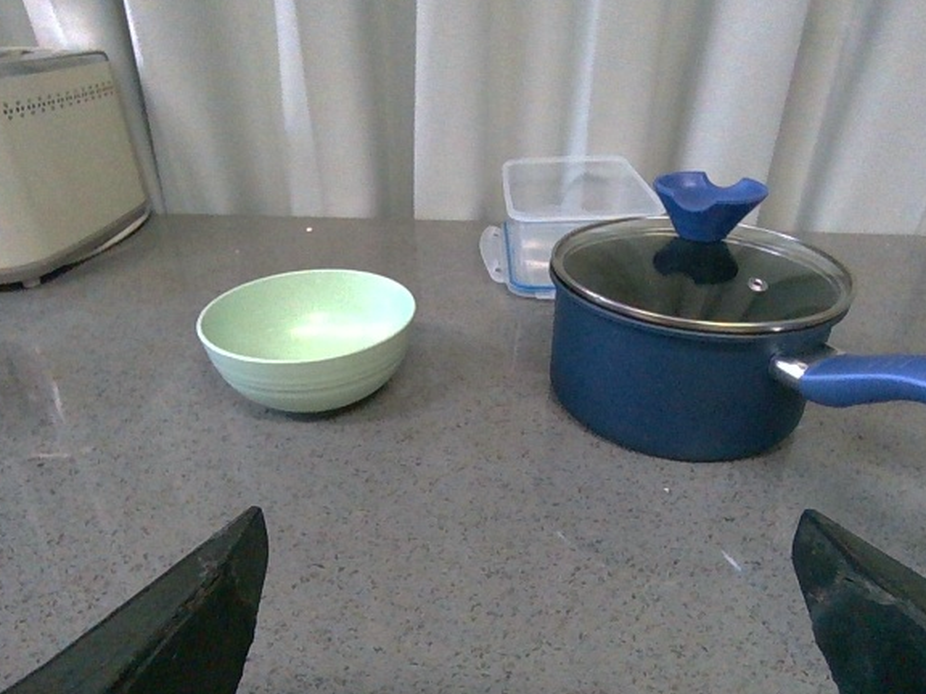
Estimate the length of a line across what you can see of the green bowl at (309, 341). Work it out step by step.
True size: about 12.3 cm
Edges: (201, 341), (407, 341)
Size in the image = 407 - 201 = 206 px
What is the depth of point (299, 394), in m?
0.364
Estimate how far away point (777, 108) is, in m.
0.654
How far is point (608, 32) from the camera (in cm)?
62.6
